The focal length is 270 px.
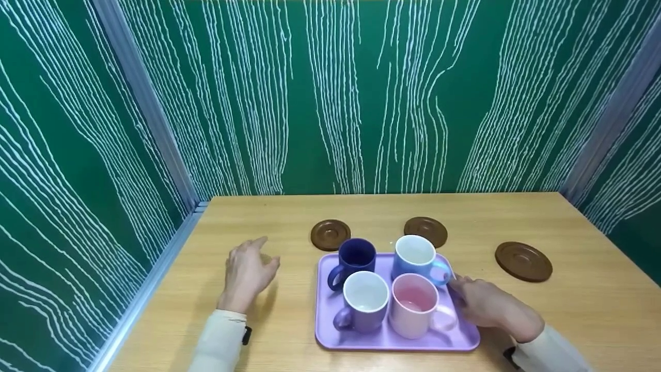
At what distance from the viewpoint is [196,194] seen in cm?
93.1

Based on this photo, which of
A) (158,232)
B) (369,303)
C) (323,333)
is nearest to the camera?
(369,303)

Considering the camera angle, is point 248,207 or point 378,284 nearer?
point 378,284

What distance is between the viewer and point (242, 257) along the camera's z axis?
521mm

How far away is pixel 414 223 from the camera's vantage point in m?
0.73

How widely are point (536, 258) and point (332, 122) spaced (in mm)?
589

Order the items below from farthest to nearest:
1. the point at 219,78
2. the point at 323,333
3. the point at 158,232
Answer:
the point at 158,232, the point at 219,78, the point at 323,333

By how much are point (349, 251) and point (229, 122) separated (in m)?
0.49

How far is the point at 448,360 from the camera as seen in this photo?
48.2 centimetres

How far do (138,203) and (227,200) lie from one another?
249mm

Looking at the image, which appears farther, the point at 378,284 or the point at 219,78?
the point at 219,78

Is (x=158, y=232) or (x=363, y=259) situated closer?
(x=363, y=259)

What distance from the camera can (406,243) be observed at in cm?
57.8

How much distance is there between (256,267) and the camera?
505 mm

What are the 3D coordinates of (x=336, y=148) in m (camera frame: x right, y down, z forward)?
(0.054, -0.117, 0.800)

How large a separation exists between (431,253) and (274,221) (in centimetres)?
44.4

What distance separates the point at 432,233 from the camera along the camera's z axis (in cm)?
71.6

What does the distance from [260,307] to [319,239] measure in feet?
0.74

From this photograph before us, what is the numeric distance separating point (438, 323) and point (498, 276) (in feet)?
0.73

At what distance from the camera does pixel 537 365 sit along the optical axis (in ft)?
1.29

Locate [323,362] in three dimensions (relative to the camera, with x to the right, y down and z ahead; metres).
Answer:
(0.010, 0.317, 0.496)

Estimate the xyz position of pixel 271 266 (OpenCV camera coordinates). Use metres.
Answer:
(-0.092, 0.154, 0.538)

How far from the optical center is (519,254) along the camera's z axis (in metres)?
0.64
